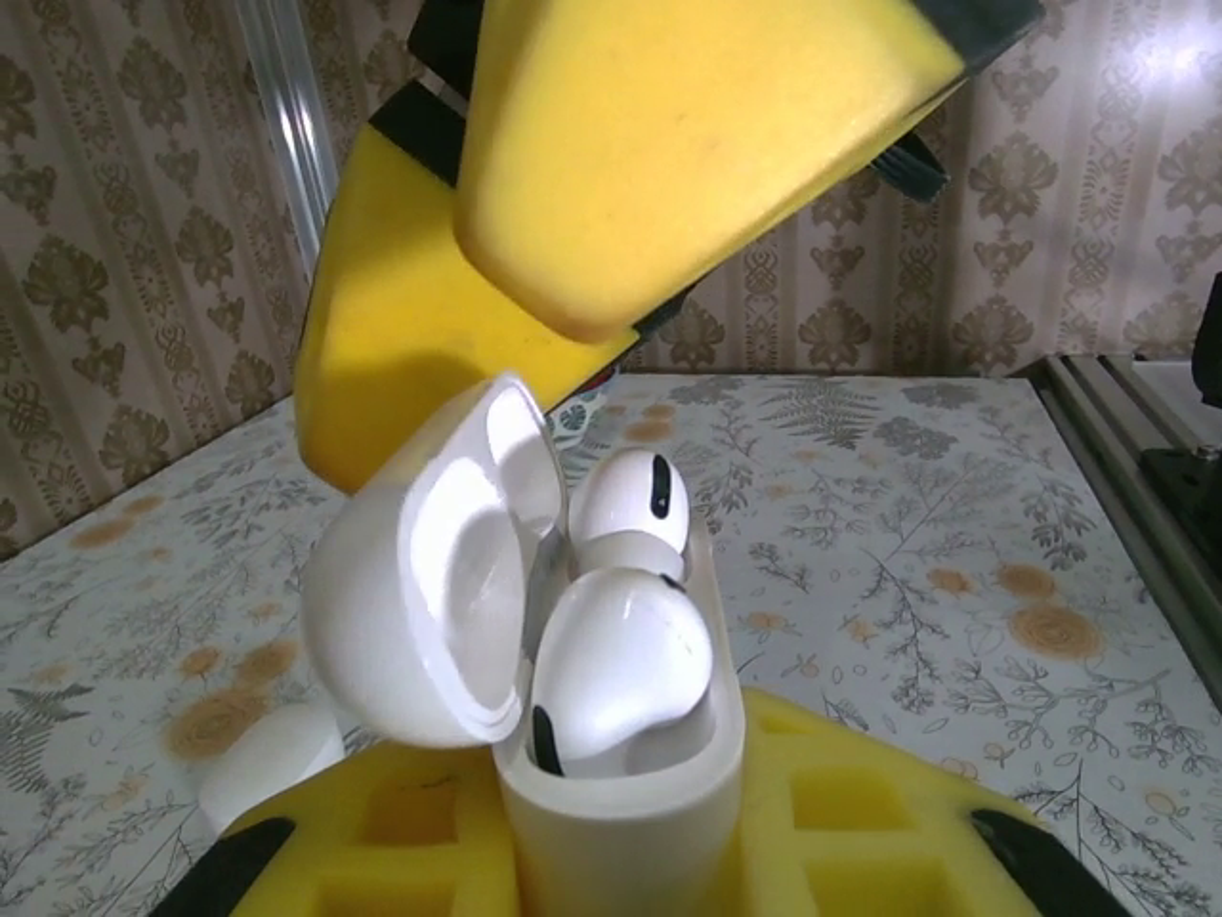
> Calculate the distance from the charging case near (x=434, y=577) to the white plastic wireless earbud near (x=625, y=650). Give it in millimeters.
16mm
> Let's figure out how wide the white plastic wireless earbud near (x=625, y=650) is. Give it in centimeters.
1.5cm
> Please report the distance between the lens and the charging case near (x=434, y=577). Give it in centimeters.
5.5cm
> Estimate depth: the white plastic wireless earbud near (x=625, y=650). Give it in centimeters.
5.8cm
